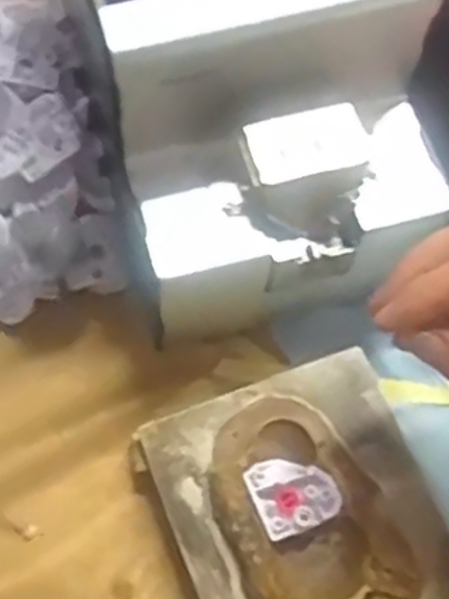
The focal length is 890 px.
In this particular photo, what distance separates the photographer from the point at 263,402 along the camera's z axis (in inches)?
14.91

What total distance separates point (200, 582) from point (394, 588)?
7.5cm

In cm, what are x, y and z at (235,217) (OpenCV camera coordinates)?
(0.4, -3.2, 35.3)

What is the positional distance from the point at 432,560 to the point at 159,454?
11.5cm

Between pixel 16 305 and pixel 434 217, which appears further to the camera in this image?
pixel 16 305

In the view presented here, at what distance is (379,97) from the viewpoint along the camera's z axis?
1.245 ft

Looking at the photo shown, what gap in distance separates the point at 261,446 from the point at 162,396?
0.189ft

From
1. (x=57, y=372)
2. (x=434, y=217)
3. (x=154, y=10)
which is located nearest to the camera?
(x=154, y=10)

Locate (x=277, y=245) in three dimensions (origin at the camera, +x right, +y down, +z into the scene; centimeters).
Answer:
(2.1, -2.1, 35.3)

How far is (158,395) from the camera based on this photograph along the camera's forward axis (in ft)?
1.307

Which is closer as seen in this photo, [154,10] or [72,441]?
[154,10]

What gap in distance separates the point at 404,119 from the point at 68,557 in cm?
23.0

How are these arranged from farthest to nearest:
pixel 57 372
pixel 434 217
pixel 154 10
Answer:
1. pixel 57 372
2. pixel 434 217
3. pixel 154 10

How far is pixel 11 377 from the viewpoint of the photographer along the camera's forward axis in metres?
0.399

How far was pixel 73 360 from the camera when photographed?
0.404 metres

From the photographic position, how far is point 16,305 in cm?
40.2

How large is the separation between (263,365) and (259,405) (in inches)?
1.35

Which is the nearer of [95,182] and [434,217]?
[434,217]

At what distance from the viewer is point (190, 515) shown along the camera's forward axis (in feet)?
1.172

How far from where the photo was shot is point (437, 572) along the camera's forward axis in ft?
1.156

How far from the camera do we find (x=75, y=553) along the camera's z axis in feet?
1.211

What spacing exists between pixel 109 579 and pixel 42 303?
0.129 m

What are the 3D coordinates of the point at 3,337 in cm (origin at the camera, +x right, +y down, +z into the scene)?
(-10.2, 1.8, 41.0)
